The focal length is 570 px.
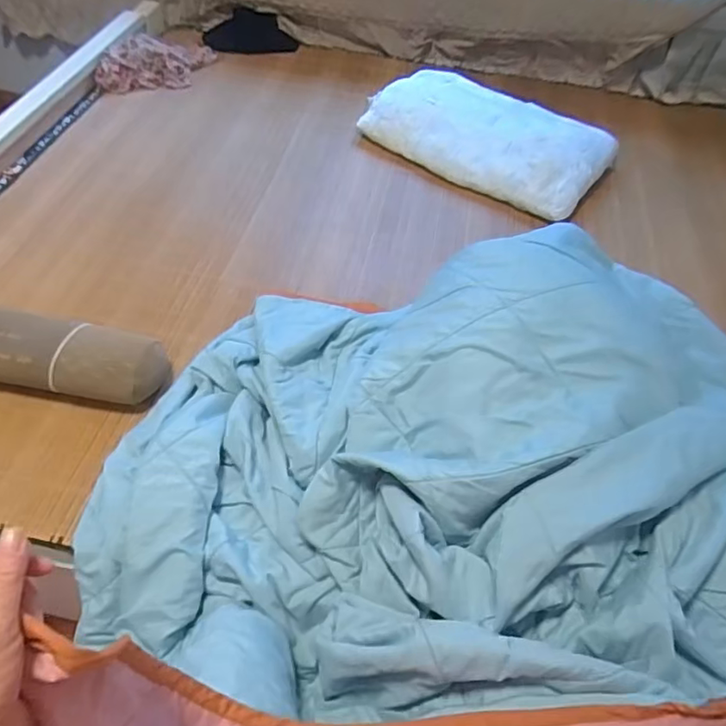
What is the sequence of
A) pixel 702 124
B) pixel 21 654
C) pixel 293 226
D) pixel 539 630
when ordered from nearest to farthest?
pixel 21 654 → pixel 539 630 → pixel 293 226 → pixel 702 124

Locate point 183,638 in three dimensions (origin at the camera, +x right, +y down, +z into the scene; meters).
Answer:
(-0.219, 0.336, 0.694)

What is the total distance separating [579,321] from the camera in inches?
31.29

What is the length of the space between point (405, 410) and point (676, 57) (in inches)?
55.99

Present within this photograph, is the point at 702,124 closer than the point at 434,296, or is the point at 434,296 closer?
the point at 434,296

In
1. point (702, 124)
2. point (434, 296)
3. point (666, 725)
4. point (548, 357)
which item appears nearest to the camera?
point (666, 725)

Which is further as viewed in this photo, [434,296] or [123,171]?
[123,171]

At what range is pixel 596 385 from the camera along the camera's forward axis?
0.752 meters

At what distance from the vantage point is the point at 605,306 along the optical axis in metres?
0.866

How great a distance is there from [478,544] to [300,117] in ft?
3.753

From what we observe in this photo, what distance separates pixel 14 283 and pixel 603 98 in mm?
1587

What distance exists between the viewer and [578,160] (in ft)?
4.074

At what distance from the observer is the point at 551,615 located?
65.9 cm

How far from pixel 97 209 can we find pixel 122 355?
500 millimetres

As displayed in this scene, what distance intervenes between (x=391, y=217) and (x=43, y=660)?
102.3 cm

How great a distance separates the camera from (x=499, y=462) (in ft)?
2.197

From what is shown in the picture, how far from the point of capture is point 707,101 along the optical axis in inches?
63.99

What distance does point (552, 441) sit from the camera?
2.215ft

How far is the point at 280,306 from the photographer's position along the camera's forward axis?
94.5cm

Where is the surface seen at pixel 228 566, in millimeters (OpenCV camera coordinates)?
(-165, 250, 702)

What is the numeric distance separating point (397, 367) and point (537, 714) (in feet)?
1.406

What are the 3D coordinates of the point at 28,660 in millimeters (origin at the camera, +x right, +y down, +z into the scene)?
(-196, 174, 333)
